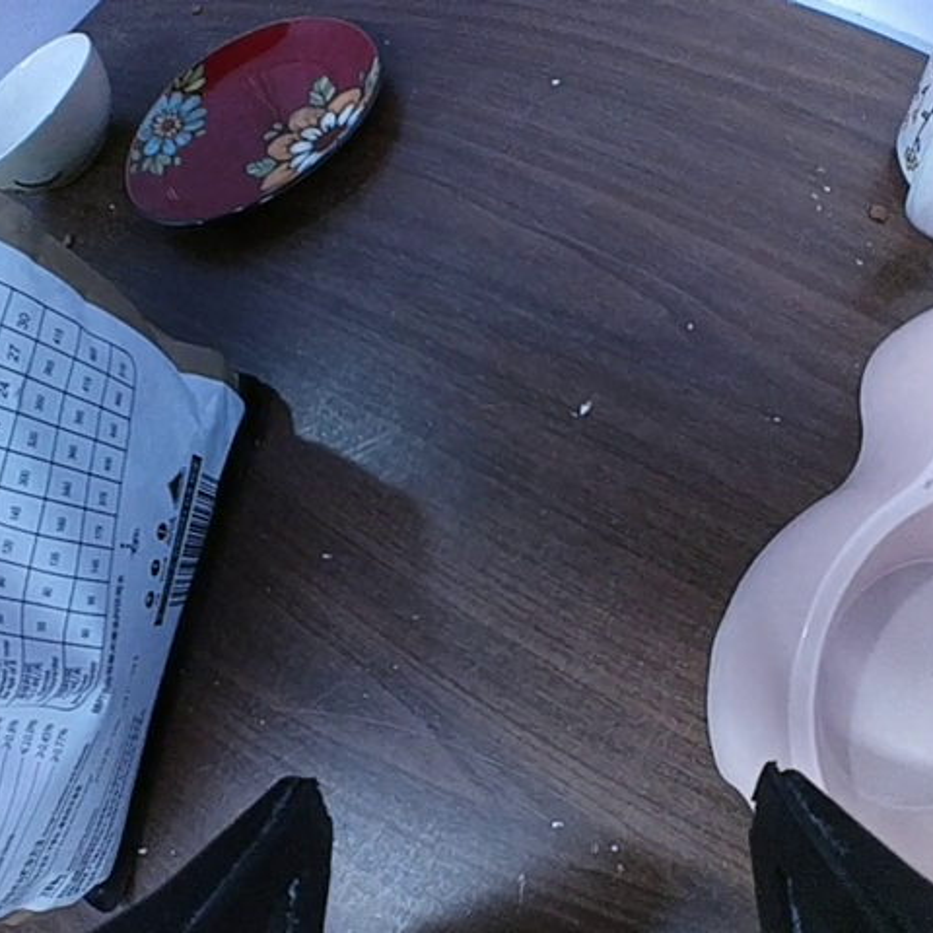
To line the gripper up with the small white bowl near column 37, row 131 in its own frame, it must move 151 mm up.
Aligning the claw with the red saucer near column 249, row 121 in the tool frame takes 158 mm left and 135 mm up.
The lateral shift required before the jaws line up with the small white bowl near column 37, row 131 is 283 mm left.
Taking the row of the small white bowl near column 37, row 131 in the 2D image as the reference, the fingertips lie below it.
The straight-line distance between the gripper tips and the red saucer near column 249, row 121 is 363 mm.
